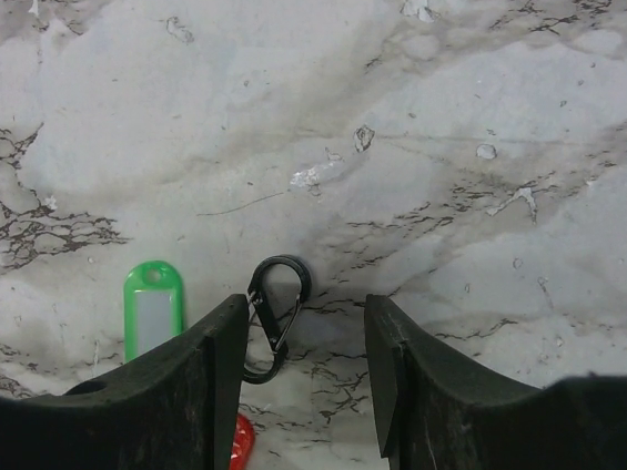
1. Camera-to-black clip at pixel (274, 319) range? Roughly is fine. Write numbers in words.
Seven inches.
2. Camera-to-point at (383, 122) range? Roughly is fine. Write numbers in words.
Six inches.
3. Camera-to-green tag at pixel (152, 307) range? Roughly is fine. Write numbers in words.
Seven inches.
4. Camera-to-point at (265, 283) range? Roughly is fine. Write numbers in words.
Seven inches.
5. Camera-to-point at (62, 141) range? Roughly is fine. Write numbers in words.
Seven inches.
6. Camera-to-point at (179, 52) range? Roughly is fine. Write numbers in words.
Six inches.
